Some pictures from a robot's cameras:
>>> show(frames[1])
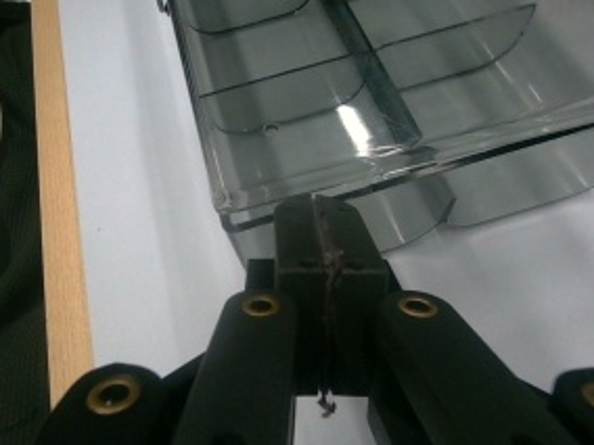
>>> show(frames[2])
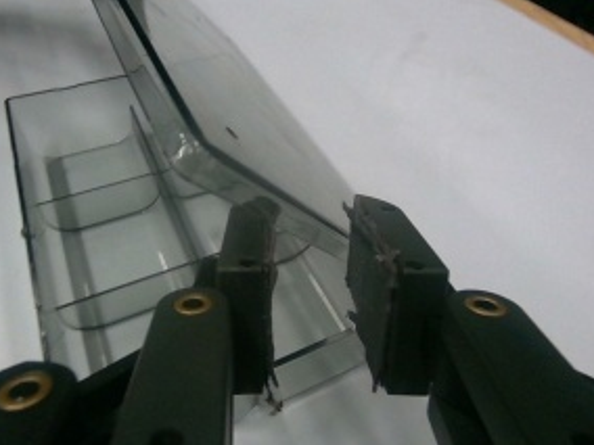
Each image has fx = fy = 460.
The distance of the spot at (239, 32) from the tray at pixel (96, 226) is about 22.0 cm.
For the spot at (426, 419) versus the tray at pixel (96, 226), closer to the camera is the spot at (426, 419).
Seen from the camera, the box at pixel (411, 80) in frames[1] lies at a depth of 18.0 cm.
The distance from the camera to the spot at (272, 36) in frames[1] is 19.5 cm.
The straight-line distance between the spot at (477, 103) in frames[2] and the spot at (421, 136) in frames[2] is 6.6 cm.
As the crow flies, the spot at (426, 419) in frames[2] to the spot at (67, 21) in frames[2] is 38.0 cm.
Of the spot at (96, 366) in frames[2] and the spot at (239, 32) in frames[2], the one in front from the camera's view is the spot at (96, 366) in frames[2].
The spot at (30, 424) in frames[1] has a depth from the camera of 17.1 cm.
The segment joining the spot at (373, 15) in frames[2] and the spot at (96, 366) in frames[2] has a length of 36.8 cm.
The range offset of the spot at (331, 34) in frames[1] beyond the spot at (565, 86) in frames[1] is 3.6 cm.
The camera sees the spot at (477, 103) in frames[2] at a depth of 33.6 cm.
